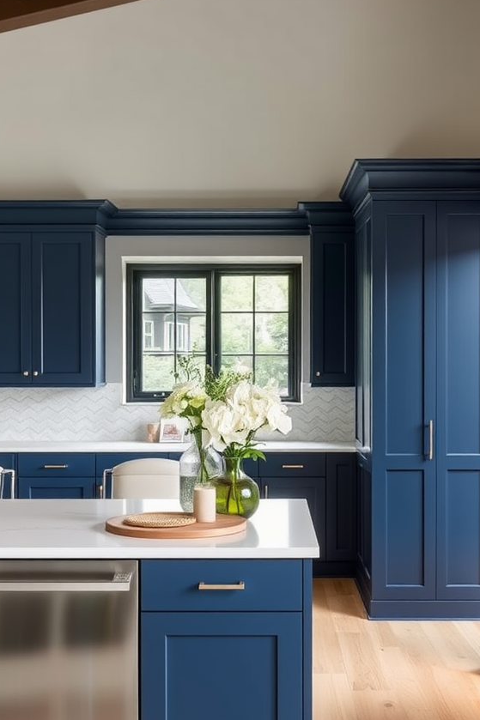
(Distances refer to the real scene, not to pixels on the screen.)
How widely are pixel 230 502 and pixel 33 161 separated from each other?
4.34 meters

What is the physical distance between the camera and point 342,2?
6765mm

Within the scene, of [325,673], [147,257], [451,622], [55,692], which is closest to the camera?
[55,692]

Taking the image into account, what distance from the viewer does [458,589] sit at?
5.33 m

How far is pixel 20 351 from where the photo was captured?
6327 millimetres

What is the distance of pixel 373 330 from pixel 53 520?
2.66 m

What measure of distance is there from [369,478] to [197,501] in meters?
2.58

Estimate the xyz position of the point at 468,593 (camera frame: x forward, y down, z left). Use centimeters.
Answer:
(532, 135, -132)

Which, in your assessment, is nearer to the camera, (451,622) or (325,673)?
(325,673)

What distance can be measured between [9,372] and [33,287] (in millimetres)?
585

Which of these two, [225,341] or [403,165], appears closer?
[403,165]

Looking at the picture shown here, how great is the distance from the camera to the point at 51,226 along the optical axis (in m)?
6.33

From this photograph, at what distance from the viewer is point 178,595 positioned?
9.09 feet

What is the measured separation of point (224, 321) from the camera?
684 cm

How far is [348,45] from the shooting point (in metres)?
6.75

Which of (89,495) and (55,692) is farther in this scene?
(89,495)

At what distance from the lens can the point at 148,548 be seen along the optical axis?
2.76 m

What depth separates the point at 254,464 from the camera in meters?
6.13

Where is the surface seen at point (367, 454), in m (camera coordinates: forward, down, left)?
(5.56, 0.57, -0.76)

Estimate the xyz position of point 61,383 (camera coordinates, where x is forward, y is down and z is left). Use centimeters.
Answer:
(634, 16, 120)

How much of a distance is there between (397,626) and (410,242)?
2171 mm

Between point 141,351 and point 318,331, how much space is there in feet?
4.39

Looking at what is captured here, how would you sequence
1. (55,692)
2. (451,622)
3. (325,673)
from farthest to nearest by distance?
(451,622)
(325,673)
(55,692)
